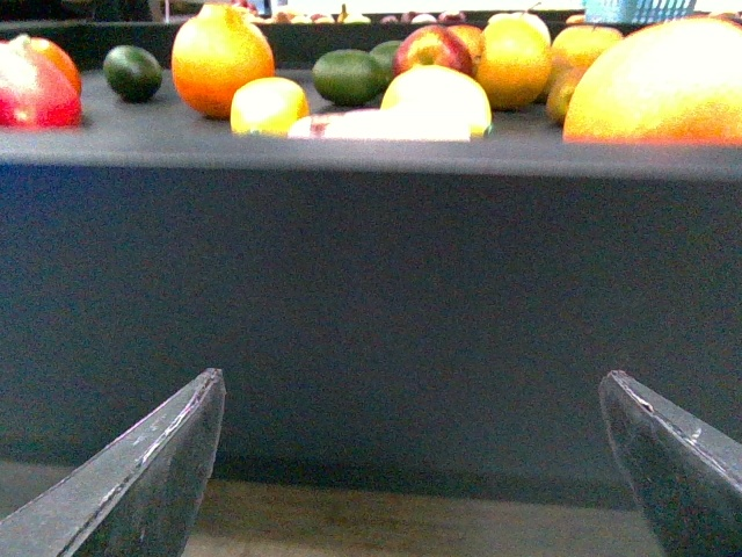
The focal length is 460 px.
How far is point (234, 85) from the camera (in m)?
0.45
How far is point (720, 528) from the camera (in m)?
0.07
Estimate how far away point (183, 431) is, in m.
0.08
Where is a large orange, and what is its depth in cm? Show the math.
Pixel: (223, 52)
Edges: (180, 97), (253, 24)
Size in pixels = sqrt((253 - 180)^2 + (97 - 24)^2) = 103 px
Real size: about 10.5 cm
Distance from the camera = focal length * real size / size in pixels = 460 * 10.5 / 103 = 46.9 cm
